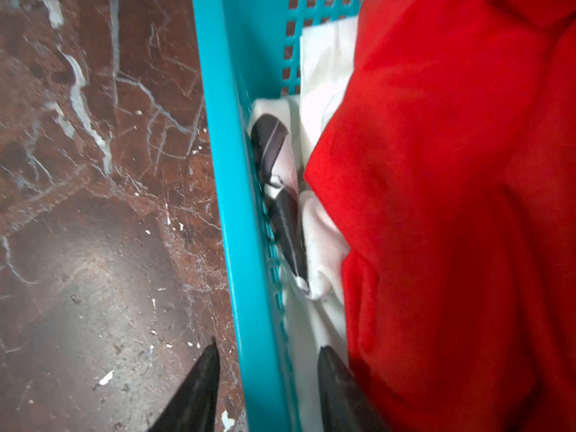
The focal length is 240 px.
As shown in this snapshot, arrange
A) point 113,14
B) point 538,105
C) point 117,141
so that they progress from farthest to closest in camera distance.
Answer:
point 113,14 > point 117,141 > point 538,105

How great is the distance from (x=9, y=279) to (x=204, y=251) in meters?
0.141

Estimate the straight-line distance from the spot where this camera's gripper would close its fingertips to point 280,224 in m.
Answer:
0.048

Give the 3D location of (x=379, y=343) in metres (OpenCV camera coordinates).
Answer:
(0.026, 0.035, 0.074)

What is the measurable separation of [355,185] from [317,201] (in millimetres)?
22

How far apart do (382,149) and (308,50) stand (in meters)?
0.093

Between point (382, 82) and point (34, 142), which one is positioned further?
point (34, 142)

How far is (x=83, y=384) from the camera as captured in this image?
0.154 metres

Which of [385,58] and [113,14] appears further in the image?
[113,14]

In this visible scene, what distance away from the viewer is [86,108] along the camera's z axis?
0.630 feet

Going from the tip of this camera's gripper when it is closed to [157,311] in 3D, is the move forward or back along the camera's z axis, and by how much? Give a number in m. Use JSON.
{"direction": "forward", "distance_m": 0.077}

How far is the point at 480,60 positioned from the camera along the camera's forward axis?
0.082 metres

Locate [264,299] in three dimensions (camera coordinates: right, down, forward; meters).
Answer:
(-0.009, 0.027, 0.083)

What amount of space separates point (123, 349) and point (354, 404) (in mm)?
171

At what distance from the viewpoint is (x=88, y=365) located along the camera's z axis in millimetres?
157

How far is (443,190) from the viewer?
0.253ft

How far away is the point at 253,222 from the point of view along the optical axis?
0.088 meters

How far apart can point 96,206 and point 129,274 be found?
0.058 metres

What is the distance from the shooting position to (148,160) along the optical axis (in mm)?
191

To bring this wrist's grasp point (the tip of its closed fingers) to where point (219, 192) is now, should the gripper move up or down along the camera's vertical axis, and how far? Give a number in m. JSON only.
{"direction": "up", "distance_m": 0.059}

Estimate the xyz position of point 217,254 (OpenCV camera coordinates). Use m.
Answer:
(-0.056, 0.028, 0.184)

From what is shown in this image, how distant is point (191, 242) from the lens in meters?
0.184

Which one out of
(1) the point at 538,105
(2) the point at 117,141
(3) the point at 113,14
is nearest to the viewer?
(1) the point at 538,105

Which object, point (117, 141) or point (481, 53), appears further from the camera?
point (117, 141)

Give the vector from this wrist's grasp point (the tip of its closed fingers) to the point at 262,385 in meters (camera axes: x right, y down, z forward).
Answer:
(0.001, 0.000, -0.016)

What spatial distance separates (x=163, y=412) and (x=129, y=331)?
13.7cm

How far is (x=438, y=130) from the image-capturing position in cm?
8.0
